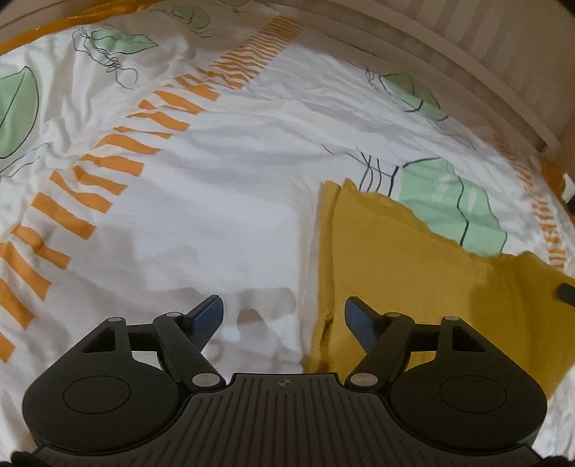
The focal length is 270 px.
Prompt: Range to pixel [342, 14]? Use millimeters. Roughly is fine. Tell me briefly.
Response: Around 693 millimeters.

Prompt: In this picture, how far from the camera is pixel [253, 112]? Use millimeters. Roughly is fine. Tell me briefly.
Response: I'd say 319 millimeters.

Prompt: How far apart are pixel [342, 14] and pixel [152, 35] in real space, point to point? Use millimeters. Roughly is fine. Tell me briefly.
Response: The distance is about 717 millimeters.

Prompt: I need to know: is pixel [458, 62] nearer the camera than pixel [138, 366] is?
Response: Nope.

